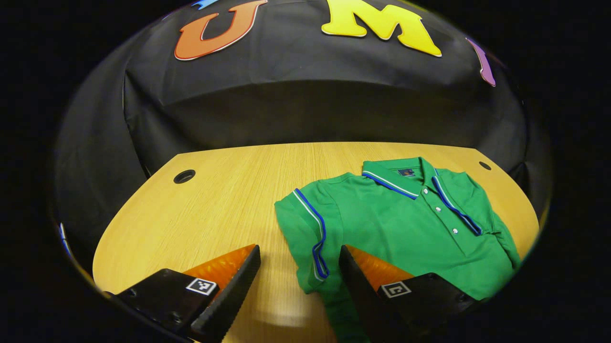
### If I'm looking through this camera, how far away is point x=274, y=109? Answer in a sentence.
The depth of point x=274, y=109 is 26.0 centimetres.

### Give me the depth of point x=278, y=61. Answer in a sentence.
Point x=278, y=61 is at a depth of 19.6 centimetres.

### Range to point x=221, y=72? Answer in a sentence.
The range from the camera to point x=221, y=72 is 19.4 centimetres.

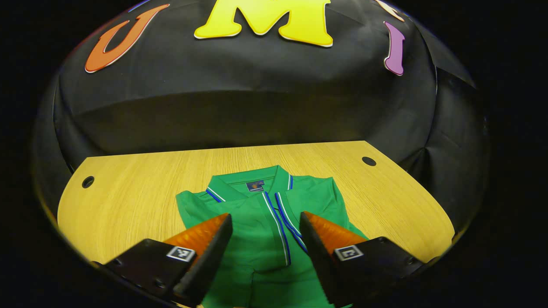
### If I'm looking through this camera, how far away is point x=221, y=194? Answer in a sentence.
The depth of point x=221, y=194 is 21.8 centimetres.

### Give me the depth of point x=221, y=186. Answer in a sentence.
Point x=221, y=186 is at a depth of 23.3 centimetres.

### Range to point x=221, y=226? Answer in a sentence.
The range from the camera to point x=221, y=226 is 9.9 centimetres.

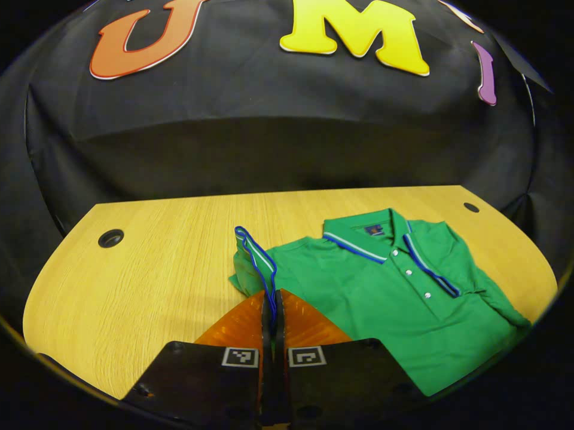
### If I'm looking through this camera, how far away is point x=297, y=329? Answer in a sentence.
The depth of point x=297, y=329 is 8.2 centimetres.

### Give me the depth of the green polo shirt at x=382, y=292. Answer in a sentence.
The green polo shirt at x=382, y=292 is at a depth of 18.5 centimetres.

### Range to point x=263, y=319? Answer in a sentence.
The range from the camera to point x=263, y=319 is 9.3 centimetres.

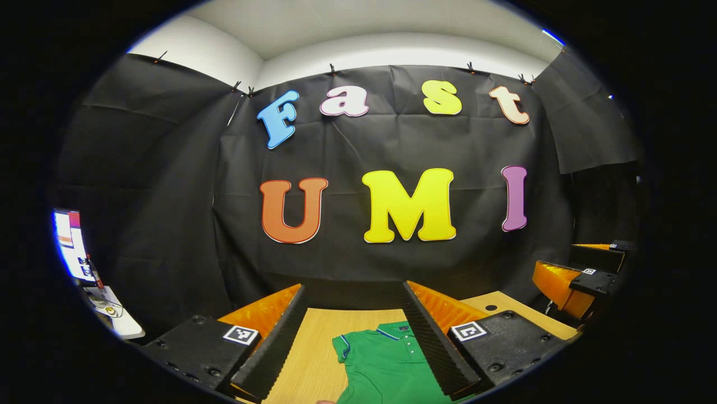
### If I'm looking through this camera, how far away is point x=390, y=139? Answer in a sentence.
The depth of point x=390, y=139 is 58.5 centimetres.

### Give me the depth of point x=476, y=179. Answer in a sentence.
Point x=476, y=179 is at a depth of 55.2 centimetres.

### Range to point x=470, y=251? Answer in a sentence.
The range from the camera to point x=470, y=251 is 53.5 centimetres.

